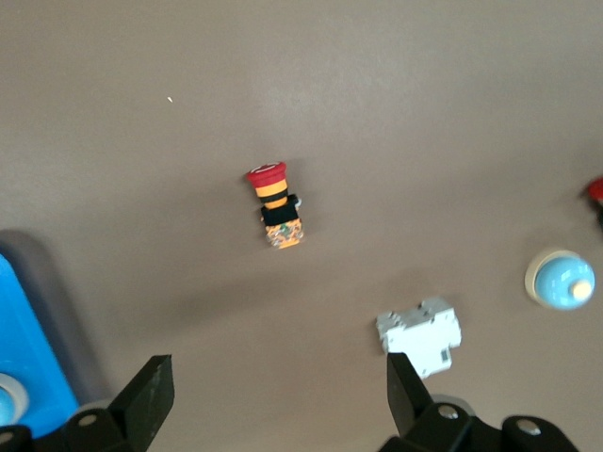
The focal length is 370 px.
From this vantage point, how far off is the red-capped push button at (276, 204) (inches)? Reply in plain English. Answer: In camera coordinates, the red-capped push button at (276, 204) has a depth of 13.3 in.
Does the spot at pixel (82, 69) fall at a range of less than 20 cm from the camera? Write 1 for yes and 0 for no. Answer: 0
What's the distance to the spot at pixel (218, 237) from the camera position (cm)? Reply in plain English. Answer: Looking through the camera, the spot at pixel (218, 237) is about 36.7 cm away.
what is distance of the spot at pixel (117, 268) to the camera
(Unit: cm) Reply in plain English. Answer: The depth of the spot at pixel (117, 268) is 36.4 cm.
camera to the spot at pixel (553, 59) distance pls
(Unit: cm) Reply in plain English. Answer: The spot at pixel (553, 59) has a depth from the camera of 35.9 cm.
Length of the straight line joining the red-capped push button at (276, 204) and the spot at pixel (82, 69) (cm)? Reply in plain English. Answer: As the crow flies, the red-capped push button at (276, 204) to the spot at pixel (82, 69) is 20.9 cm.
